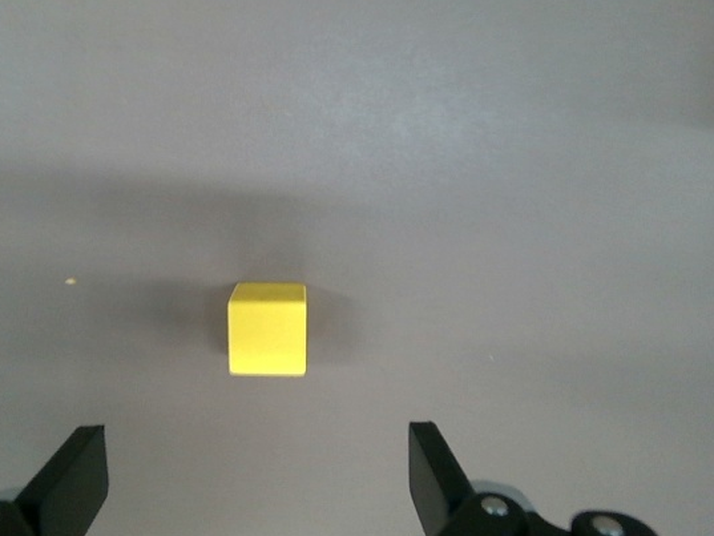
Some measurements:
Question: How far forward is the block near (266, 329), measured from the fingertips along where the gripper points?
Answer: 149 millimeters

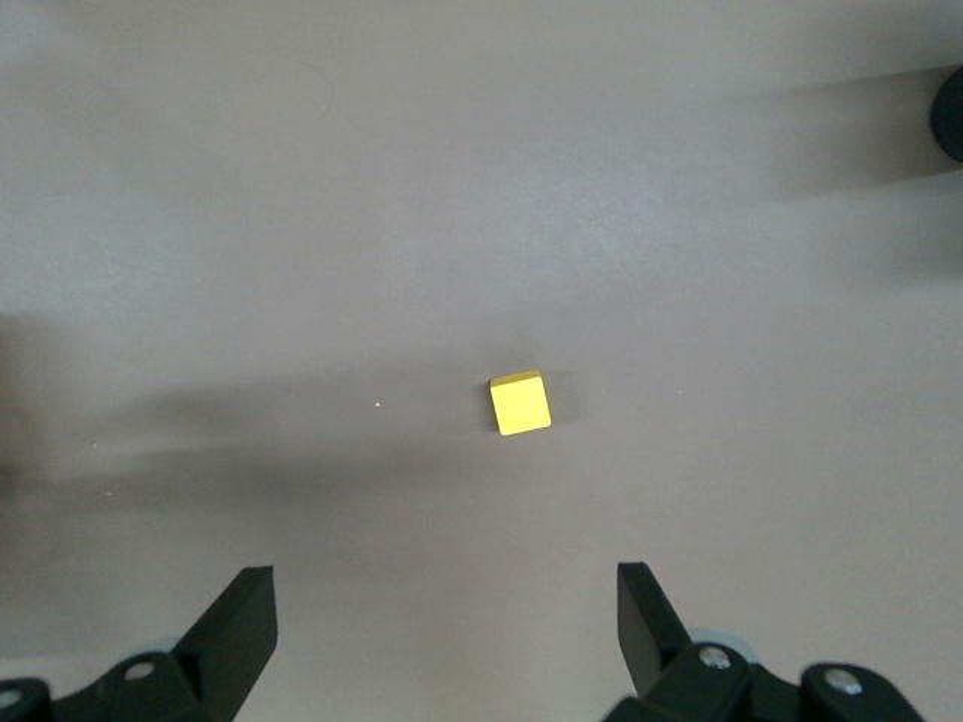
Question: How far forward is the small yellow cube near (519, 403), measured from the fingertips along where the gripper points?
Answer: 388 millimeters

